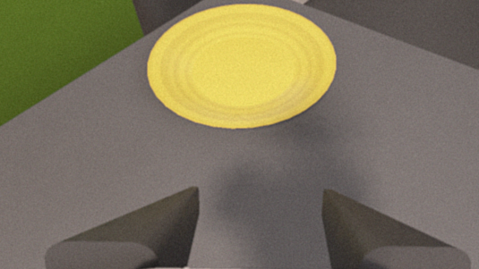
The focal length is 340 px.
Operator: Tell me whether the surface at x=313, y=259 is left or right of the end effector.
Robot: right
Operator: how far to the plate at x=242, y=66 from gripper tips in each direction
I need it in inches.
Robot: left by 1.0 inches, then up by 0.1 inches, then forward by 10.7 inches
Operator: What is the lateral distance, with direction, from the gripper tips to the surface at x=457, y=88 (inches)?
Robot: right by 8.6 inches
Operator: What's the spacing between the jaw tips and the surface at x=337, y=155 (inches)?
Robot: 7.6 inches
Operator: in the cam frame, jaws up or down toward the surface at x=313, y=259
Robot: down
